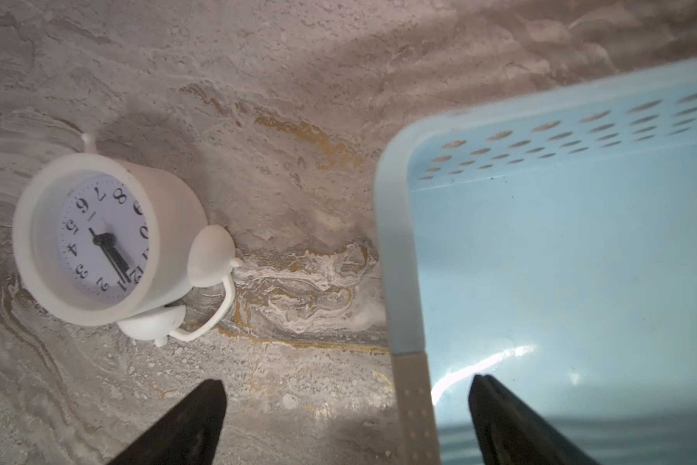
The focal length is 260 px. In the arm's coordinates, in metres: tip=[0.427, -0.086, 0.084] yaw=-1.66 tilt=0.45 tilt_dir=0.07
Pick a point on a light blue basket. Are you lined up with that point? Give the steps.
Light blue basket: pixel (552, 201)
Going straight down, the gripper lands at: (356, 320)
Error right in the picture ≈ 0.111 m
Error up in the picture ≈ 0.068 m
Picture right, in the arm's axes = (cos(yaw), sin(yaw)) = (cos(-1.66), sin(-1.66)) = (-0.089, -0.996)
Picture up, in the arm's axes = (-sin(yaw), cos(yaw)) = (0.996, -0.089)
Move = error right × picture right + error up × picture up = 0.111 × (-0.089, -0.996) + 0.068 × (0.996, -0.089) = (0.058, -0.117) m
New position = tip + move = (0.427, -0.086) + (0.058, -0.117) = (0.485, -0.203) m
Length of the move = √(0.058² + (-0.117)²) = 0.131 m
Lined up (within 0.02 m)? 0.131 ≥ 0.02, so no
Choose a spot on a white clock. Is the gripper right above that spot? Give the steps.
White clock: pixel (117, 245)
Going straight down, the gripper lands at: (356, 320)
Error right in the picture ≈ -0.134 m
Error up in the picture ≈ 0.045 m
Picture right, in the arm's axes = (cos(yaw), sin(yaw)) = (cos(-1.66), sin(-1.66)) = (-0.089, -0.996)
Picture up, in the arm's axes = (-sin(yaw), cos(yaw)) = (0.996, -0.089)
Move = error right × picture right + error up × picture up = -0.134 × (-0.089, -0.996) + 0.045 × (0.996, -0.089) = (0.057, 0.129) m
New position = tip + move = (0.427, -0.086) + (0.057, 0.129) = (0.484, 0.043) m
Length of the move = √(0.057² + 0.129²) = 0.141 m
Lined up (within 0.02 m)? 0.141 ≥ 0.02, so no
